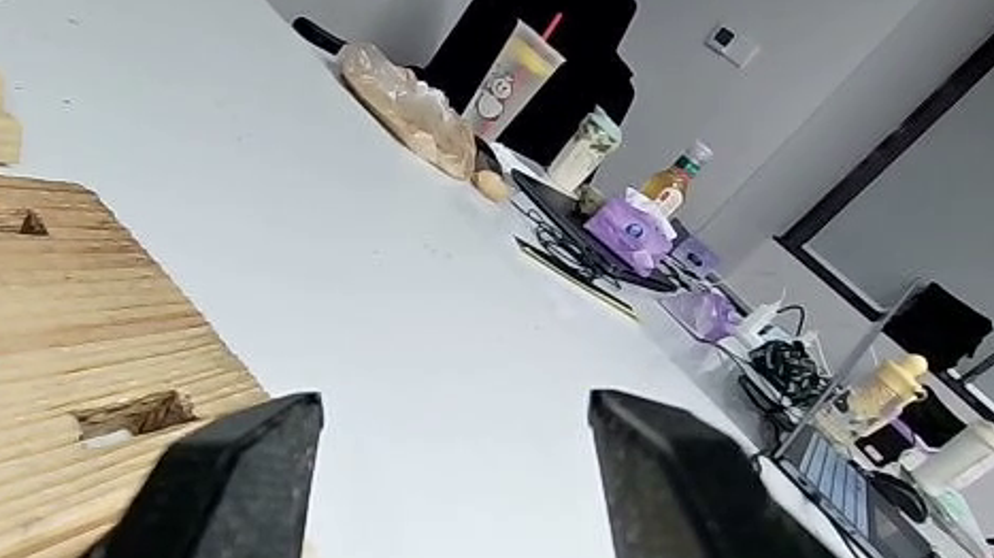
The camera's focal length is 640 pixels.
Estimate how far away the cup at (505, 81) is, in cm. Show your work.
Real span ≈ 6.7 cm
Opposite edges: (490, 69), (529, 102)
Span in the image = √((529 - 490)² + (102 - 69)²) = 51 px
Depth = focal length × real span / span in the image = 640 × 6.7 / 51 = 84.1 cm
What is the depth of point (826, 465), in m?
0.693
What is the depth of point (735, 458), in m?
0.074
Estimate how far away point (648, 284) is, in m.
0.843
